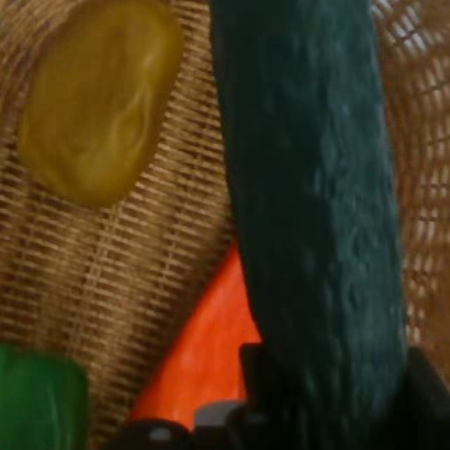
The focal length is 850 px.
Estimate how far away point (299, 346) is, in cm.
14.7
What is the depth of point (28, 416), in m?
0.303
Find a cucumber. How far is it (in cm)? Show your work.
Position in the image: (296, 69)
Edge pixels: (234, 218), (395, 202)
Size in pixels = √((395 − 234)² + (218 − 202)²) = 162 px
Physical size ≈ 2.9 cm
Depth = focal length × physical size / size in pixels = 850 × 2.9 / 162 = 15.2 cm
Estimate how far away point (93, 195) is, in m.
0.344
